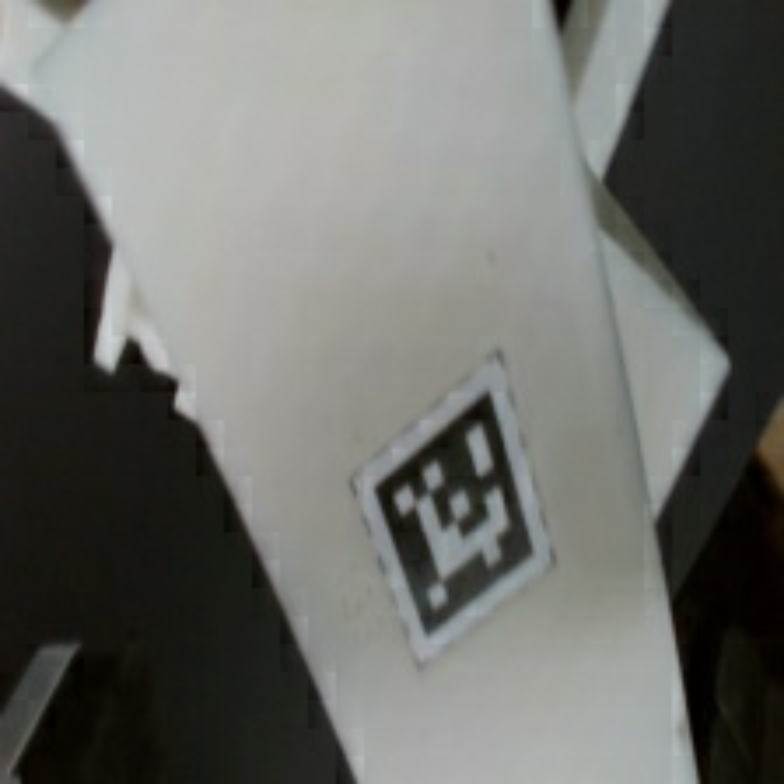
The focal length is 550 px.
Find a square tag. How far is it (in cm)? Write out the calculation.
Pixel: (449, 509)
Opposite edges: (376, 539), (531, 483)
Size in pixels = √((531 − 376)² + (539 − 483)²) = 165 px
Physical size ≈ 2.4 cm
Distance = focal length × physical size ÷ size in pixels = 550 × 2.4 ÷ 165 = 8.0 cm
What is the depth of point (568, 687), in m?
0.096
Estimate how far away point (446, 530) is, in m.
0.085
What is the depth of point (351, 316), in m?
0.075
